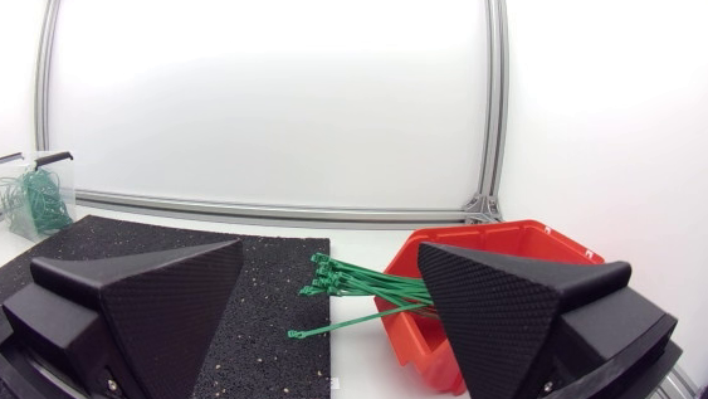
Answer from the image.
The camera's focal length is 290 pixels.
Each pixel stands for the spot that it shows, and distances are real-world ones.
dist pixel column 522, row 191 to pixel column 281, row 37: 608 mm
depth diff pixel column 281, row 37 - pixel column 382, row 392: 299 mm
pixel column 332, row 311 range from camera: 342 mm
d(pixel column 286, row 78, pixel column 382, row 392): 578 mm
camera-to-pixel column 522, row 191 distance: 522 mm
pixel column 521, row 92 to pixel column 150, row 140 dist: 865 mm
viewer distance to pixel column 521, row 92: 497 mm
